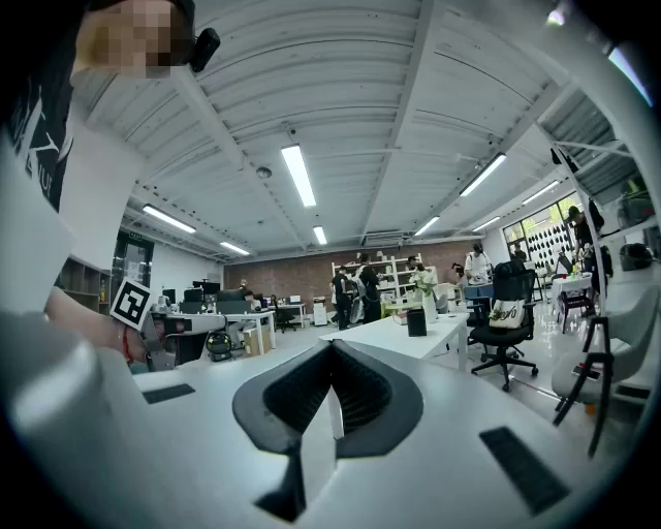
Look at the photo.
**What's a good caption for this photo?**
A fisheye view from a gripper shows a busy open-plan office with white tables and several people.

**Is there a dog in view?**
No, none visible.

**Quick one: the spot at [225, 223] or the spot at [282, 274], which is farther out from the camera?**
The spot at [282, 274]

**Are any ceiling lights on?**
Yes, several long ceiling lights are lit.

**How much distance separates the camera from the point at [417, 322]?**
Approximately 67 centimetres

